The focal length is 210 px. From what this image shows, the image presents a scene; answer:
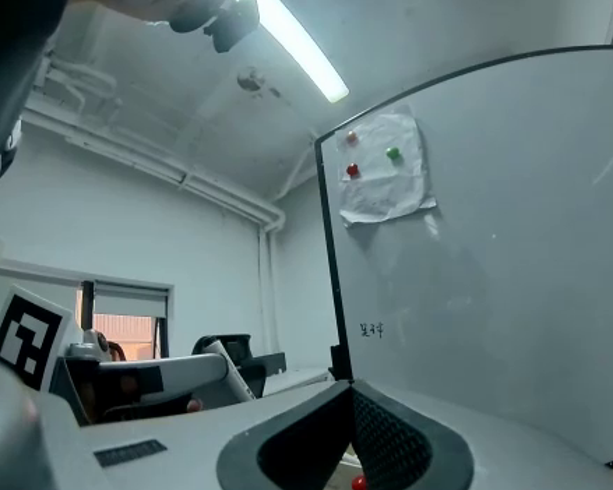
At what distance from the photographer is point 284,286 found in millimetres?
2790

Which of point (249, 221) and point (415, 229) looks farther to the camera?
point (249, 221)

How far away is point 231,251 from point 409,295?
99.48 inches

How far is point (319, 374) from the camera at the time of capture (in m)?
1.957

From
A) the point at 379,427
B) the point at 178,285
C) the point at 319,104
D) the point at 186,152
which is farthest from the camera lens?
the point at 186,152

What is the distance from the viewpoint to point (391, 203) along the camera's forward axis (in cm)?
40.4

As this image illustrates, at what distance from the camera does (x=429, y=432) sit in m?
0.045

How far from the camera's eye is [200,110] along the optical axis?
7.271 feet

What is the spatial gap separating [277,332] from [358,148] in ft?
8.143

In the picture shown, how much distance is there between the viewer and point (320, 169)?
0.572 meters

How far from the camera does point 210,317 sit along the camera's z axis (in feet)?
6.945

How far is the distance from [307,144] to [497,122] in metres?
2.750

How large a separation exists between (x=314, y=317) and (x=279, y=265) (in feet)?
2.995

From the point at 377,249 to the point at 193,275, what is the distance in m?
2.240

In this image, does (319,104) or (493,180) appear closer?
(493,180)

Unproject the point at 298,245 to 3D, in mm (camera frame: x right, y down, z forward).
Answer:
(-114, -2, 2887)

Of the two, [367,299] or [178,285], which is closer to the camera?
[367,299]

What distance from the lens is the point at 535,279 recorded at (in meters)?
0.201

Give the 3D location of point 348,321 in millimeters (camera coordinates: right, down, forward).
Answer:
(81, 154, 400)

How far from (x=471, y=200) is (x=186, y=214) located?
264.9 centimetres

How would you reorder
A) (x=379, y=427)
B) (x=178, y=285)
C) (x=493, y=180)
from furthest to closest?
(x=178, y=285) > (x=493, y=180) > (x=379, y=427)

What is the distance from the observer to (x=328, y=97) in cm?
158.0

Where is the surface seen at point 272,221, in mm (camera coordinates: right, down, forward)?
(-468, -333, 3032)
